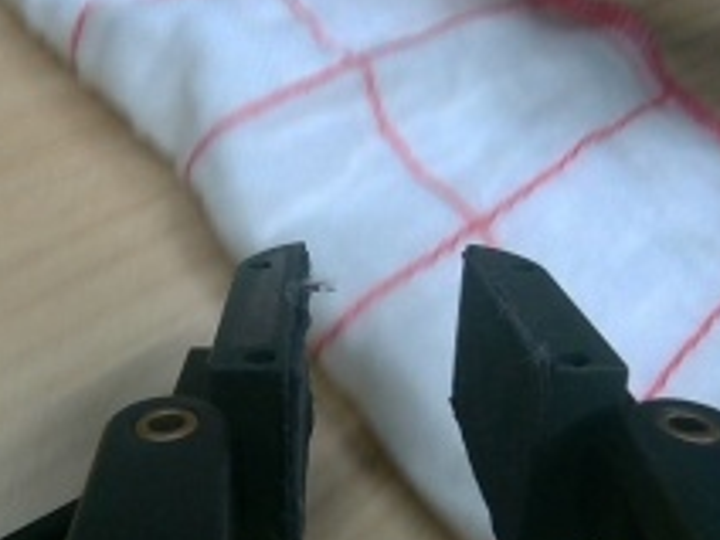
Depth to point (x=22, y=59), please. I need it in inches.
It's about 6.6 inches away.
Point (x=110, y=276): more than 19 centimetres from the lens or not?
no
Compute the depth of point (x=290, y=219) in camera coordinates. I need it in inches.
It's about 5.7 inches away.
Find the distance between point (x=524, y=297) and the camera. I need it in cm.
Depth: 8.9 centimetres.
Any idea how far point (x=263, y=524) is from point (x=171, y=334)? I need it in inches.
Estimated: 2.7 inches.
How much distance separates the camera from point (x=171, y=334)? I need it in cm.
Looks like 13.7 centimetres.
